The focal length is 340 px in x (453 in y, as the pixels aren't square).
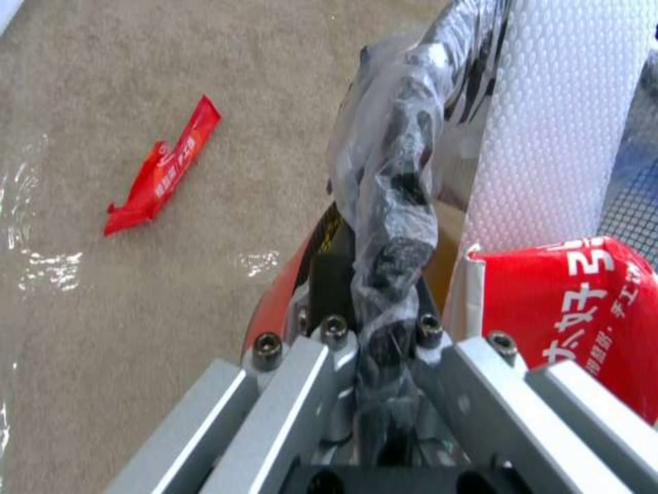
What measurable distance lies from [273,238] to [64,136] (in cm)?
31.4

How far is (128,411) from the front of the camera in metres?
0.396

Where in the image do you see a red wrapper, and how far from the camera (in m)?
(164, 168), 0.473 m

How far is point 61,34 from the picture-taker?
1.688 ft

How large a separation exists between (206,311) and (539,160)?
17.26 inches

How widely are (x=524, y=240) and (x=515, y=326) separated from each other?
0.028m

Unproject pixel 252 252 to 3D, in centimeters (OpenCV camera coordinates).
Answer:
(-12.1, 0.8, 52.8)

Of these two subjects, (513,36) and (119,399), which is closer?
(513,36)

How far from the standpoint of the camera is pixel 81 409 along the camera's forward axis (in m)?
0.378

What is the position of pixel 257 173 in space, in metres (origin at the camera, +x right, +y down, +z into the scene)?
(-0.124, -0.093, 0.580)

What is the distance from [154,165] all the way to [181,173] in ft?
0.141

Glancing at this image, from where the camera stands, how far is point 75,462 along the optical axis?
14.26 inches

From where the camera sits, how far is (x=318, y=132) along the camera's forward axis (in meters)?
0.670

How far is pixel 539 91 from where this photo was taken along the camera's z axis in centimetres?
11.2

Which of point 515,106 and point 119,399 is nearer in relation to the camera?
point 515,106

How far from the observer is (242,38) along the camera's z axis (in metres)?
0.669

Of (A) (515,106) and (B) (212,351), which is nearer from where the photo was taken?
(A) (515,106)

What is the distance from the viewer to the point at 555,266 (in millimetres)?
111
